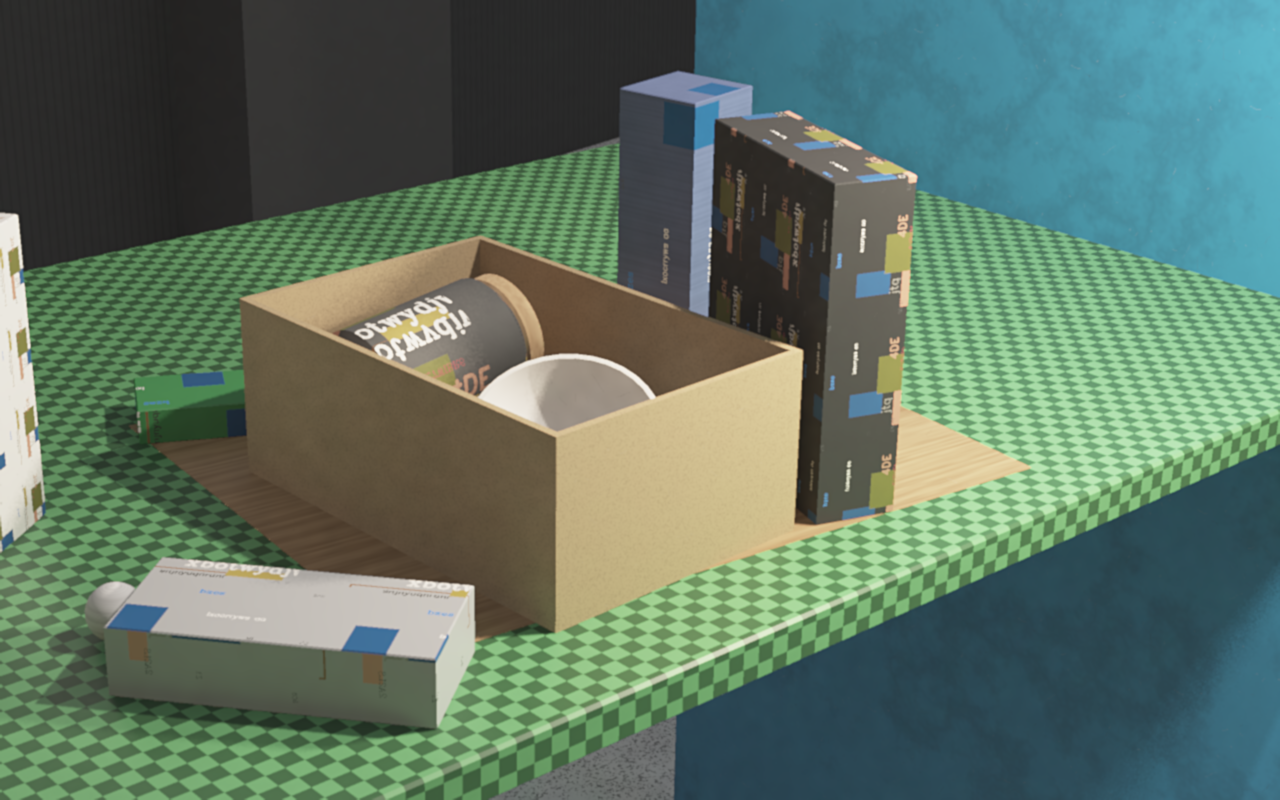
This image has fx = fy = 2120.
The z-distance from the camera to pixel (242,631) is 1.11 m.
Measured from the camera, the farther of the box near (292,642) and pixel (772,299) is pixel (772,299).
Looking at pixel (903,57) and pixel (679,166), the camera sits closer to pixel (679,166).
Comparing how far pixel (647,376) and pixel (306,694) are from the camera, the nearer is pixel (306,694).
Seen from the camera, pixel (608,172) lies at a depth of 2.07 m.
